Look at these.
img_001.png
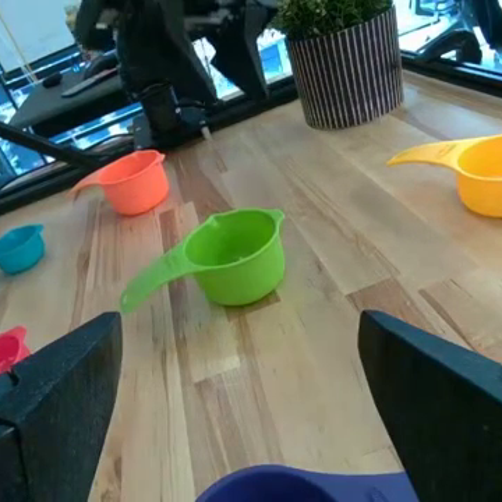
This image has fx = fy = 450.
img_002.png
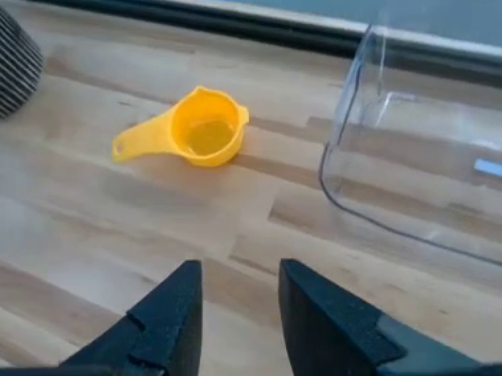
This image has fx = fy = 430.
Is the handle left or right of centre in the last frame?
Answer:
Left.
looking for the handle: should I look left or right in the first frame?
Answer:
Left.
